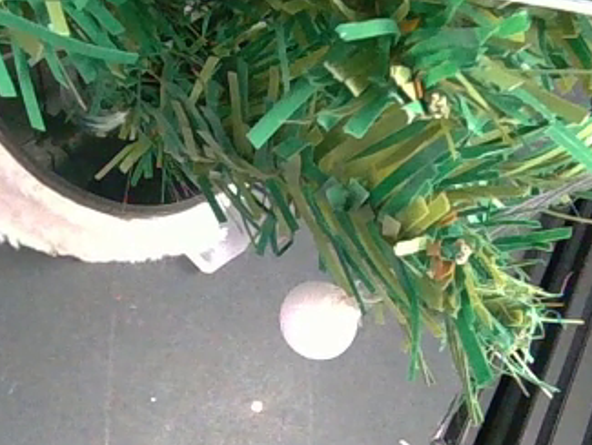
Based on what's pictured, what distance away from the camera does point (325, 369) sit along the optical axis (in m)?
0.307

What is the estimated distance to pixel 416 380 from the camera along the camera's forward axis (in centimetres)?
33.7

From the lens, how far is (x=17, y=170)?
0.617ft

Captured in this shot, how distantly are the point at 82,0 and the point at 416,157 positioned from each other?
0.047 meters

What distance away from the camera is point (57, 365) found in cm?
23.8

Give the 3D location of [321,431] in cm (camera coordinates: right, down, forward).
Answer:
(1.0, 8.6, 29.7)

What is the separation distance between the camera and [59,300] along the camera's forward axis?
0.801 ft

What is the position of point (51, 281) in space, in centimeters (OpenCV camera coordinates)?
(-8.6, 2.1, 24.4)

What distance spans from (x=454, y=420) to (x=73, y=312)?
0.191 m

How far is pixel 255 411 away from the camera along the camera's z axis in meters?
0.281

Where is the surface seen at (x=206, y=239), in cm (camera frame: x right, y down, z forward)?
(-2.9, 0.6, 22.7)

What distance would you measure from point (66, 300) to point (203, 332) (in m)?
0.056

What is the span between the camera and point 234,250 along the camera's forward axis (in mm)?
292

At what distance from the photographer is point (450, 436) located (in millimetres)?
342

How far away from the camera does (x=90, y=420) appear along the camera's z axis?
0.785ft
